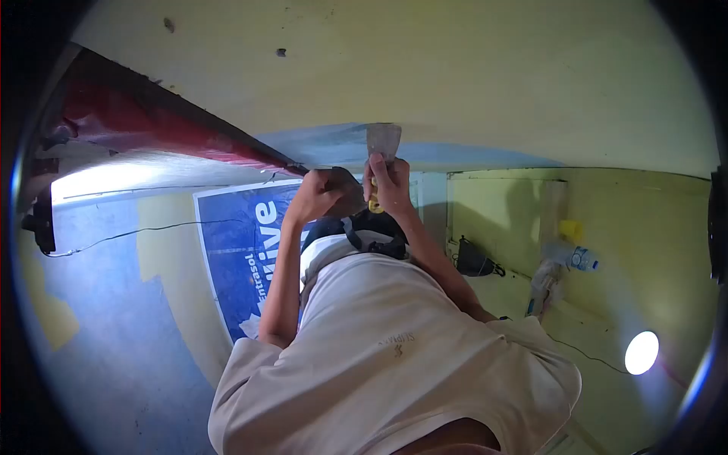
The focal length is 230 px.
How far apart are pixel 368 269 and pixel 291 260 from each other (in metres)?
0.141

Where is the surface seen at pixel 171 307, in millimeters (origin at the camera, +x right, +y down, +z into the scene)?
(-1624, 663, 1265)

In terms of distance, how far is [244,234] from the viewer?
6.383ft

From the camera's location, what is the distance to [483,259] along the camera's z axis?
5.169 ft

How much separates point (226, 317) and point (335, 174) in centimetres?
260.6

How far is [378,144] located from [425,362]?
0.936ft

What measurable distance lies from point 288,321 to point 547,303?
4.023 ft

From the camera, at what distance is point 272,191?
1884 mm

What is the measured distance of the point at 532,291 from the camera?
0.912m

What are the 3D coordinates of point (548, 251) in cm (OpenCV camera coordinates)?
(82.3, 12.0, 85.6)

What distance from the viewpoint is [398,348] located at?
0.204m

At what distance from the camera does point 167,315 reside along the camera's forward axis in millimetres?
1260

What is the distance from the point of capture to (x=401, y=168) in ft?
1.176

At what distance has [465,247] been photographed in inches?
72.11

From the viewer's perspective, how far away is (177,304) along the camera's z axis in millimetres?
1287

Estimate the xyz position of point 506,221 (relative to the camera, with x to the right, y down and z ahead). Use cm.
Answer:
(82.8, -2.9, 127.3)

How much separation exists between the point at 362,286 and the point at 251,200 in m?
1.943
